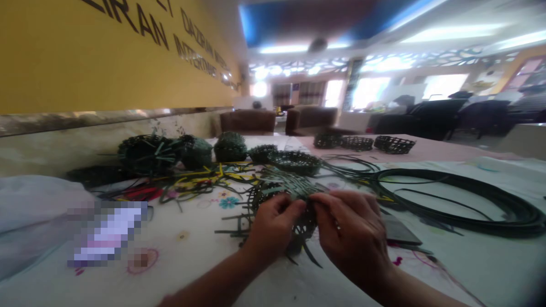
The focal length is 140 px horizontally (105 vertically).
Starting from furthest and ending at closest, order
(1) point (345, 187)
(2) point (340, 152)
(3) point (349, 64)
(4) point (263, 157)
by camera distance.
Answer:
(3) point (349, 64) > (2) point (340, 152) > (4) point (263, 157) > (1) point (345, 187)

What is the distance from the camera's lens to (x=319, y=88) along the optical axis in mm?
5580

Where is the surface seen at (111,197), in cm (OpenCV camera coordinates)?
(-54.6, 20.1, 39.5)

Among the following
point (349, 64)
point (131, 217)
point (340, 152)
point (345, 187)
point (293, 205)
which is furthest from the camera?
point (349, 64)

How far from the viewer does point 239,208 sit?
1.316 feet

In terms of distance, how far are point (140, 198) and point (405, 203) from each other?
0.806 m

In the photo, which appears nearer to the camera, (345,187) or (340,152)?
(345,187)

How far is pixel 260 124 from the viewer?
183.0 centimetres

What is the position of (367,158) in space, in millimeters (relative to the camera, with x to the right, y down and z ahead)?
(475, 32, 832)

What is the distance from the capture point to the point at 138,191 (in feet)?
1.439

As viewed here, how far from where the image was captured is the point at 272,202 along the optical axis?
8.85 inches

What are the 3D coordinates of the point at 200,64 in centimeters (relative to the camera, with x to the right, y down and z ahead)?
(-84.7, -137.7, 153.6)

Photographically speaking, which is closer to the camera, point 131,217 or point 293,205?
point 293,205

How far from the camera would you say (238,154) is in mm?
699

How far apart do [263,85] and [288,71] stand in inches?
34.94

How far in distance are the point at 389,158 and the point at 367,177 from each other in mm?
358

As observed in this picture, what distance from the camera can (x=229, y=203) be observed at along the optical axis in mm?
423

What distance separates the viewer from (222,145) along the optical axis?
2.175 ft

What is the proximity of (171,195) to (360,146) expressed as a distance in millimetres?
1038

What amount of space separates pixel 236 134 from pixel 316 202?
56.3cm

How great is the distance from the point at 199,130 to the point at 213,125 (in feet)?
1.367

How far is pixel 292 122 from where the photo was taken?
183.0cm
